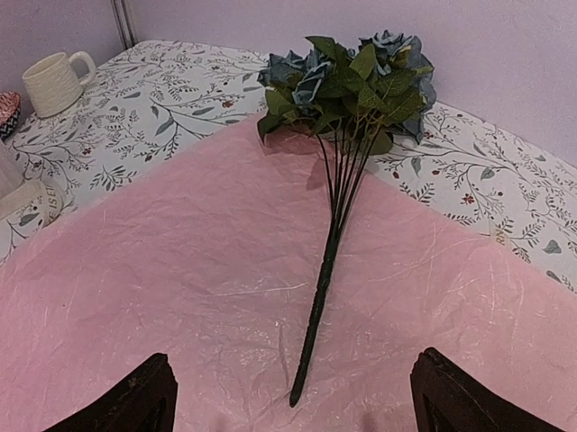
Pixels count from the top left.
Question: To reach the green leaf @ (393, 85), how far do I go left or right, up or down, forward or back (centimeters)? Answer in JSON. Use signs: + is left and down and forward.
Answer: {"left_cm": -10.1, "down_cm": -8.7, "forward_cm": 23.6}

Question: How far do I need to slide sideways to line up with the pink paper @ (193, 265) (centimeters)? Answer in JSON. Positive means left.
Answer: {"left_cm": 7.9}

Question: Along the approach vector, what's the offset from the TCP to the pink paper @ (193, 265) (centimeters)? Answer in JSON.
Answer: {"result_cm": 13.7}

